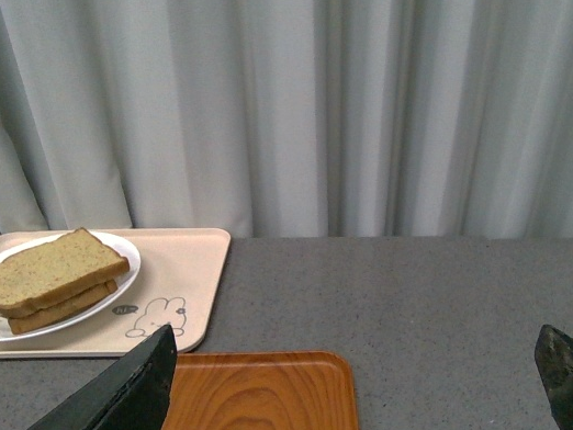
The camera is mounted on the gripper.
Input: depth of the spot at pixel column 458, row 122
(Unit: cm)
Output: Somewhere near 62.2 cm.
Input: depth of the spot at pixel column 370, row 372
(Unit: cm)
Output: Somewhere near 44.8 cm.
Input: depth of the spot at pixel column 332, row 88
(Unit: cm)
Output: Somewhere near 62.5 cm.
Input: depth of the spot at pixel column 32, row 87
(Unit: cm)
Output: Somewhere near 59.4 cm.
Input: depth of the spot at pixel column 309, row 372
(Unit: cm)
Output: Somewhere near 44.8 cm.
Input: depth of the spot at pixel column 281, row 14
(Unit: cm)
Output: Somewhere near 56.4 cm.
